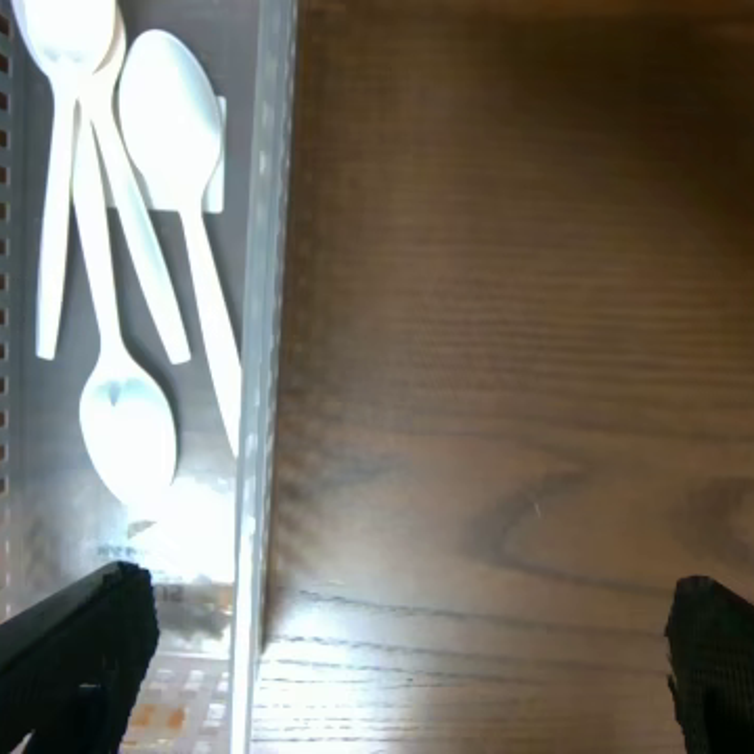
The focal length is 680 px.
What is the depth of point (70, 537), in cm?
28.4
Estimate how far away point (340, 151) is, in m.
0.27
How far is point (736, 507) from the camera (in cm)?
29.2
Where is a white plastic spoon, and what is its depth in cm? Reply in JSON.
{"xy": [65, 42], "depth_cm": 24.7}
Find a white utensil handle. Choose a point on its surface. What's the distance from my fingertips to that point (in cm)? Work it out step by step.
Where the fingertips would meet: at (405, 623), depth ≈ 9.5 cm
White utensil handle: at (218, 342), depth ≈ 27.2 cm
Forward = object depth - fingertip depth = 27.2 - 9.5 = 17.7 cm
Right of the fingertips ≈ -7.5 cm
Down from the fingertips ≈ -4.7 cm
Straight-line distance = √(forward² + right² + down²) = √(17.7² + (-7.5)² + (-4.7)²) = 19.8 cm
